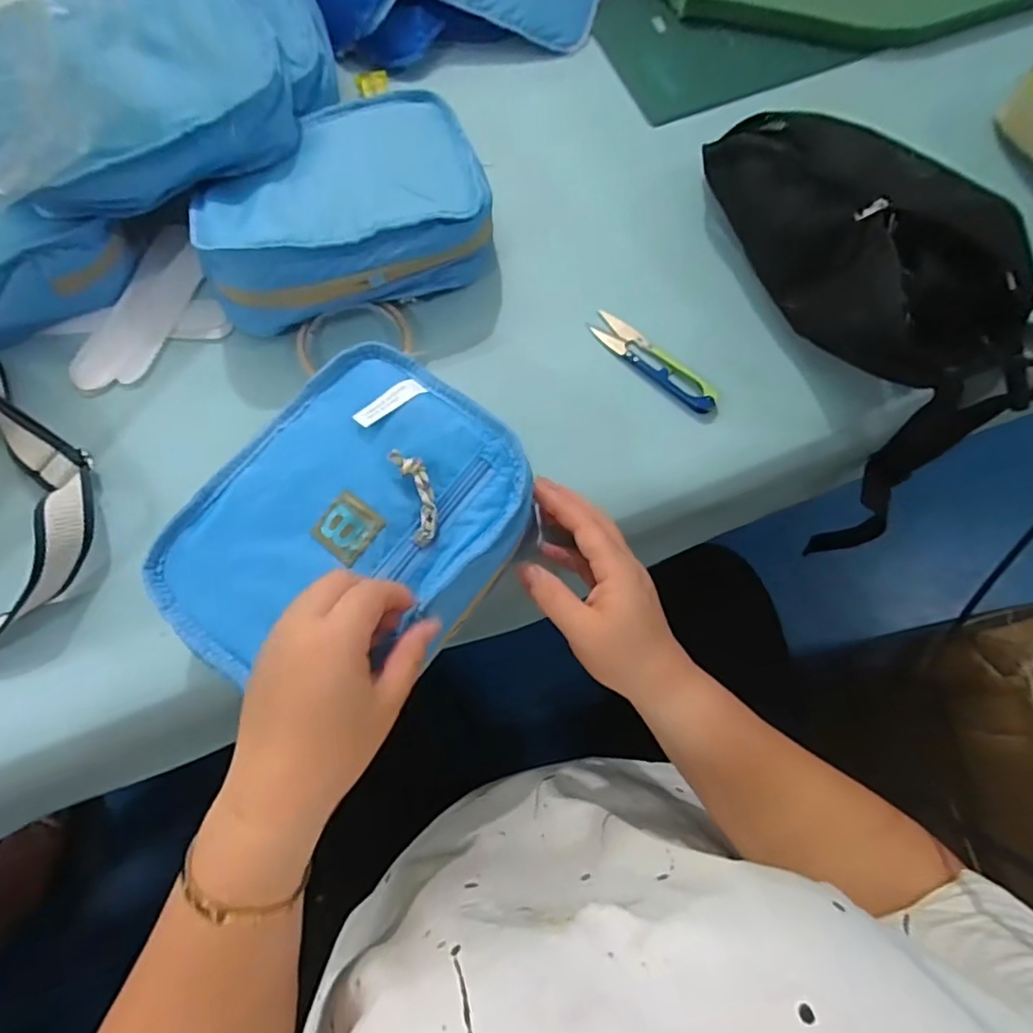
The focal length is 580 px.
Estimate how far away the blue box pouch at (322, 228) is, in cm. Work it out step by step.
Opposite edges: (195, 249), (485, 174)
Real span ~ 24.1 cm
Span in pixels = sqrt((485 - 195)**2 + (249 - 174)**2) = 300 px
Depth = focal length * real span / span in pixels = 580 * 24.1 / 300 = 46.6 cm
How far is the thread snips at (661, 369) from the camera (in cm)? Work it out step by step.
Opposite edges: (600, 318), (717, 405)
Real span ~ 11.5 cm
Span in pixels = sqrt((717 - 600)**2 + (405 - 318)**2) = 146 px
Depth = focal length * real span / span in pixels = 580 * 11.5 / 146 = 45.7 cm
